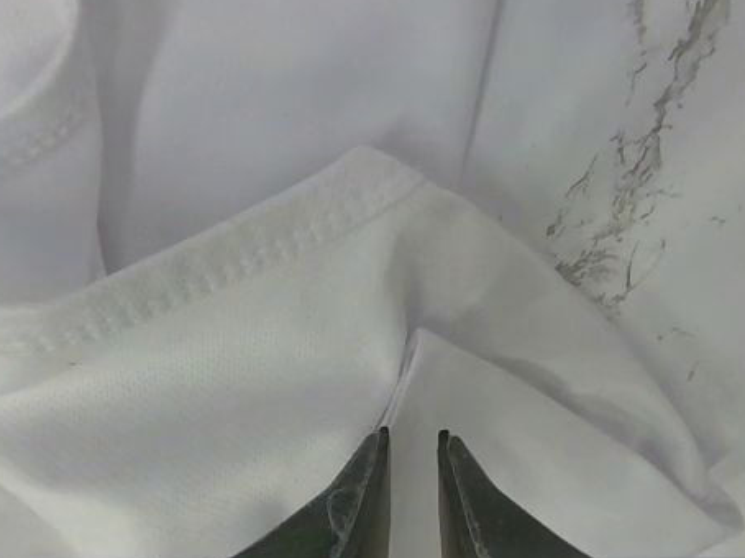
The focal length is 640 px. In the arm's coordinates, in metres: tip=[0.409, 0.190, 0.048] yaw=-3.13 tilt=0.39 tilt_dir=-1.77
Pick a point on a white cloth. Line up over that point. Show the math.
White cloth: pixel (148, 411)
Spot straight below the gripper: (407, 418)
Offset right in the picture ≈ -0.058 m
Offset up in the picture ≈ 0.013 m
Picture right, in the arm's axes = (cos(yaw), sin(yaw)) = (cos(-3.13), sin(-3.13)) = (-1.000, -0.012)
Picture up, in the arm's axes = (-sin(yaw), cos(yaw)) = (0.012, -1.000)
Move = offset right × picture right + offset up × picture up = -0.058 × (-1.000, -0.012) + 0.013 × (0.012, -1.000) = (0.058, -0.012) m
Target = tip + move = (0.409, 0.190) + (0.058, -0.012) = (0.467, 0.178) m
Length of the move = √(0.058² + (-0.012)²) = 0.059 m
Lined up already (within 0.02 m)? 0.059 ≥ 0.02, so no
